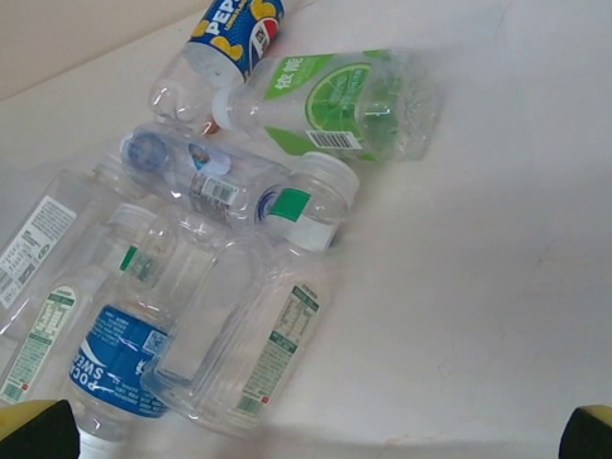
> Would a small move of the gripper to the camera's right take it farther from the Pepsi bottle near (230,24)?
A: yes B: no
A
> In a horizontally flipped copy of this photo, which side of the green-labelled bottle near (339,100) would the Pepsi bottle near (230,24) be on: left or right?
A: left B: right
B
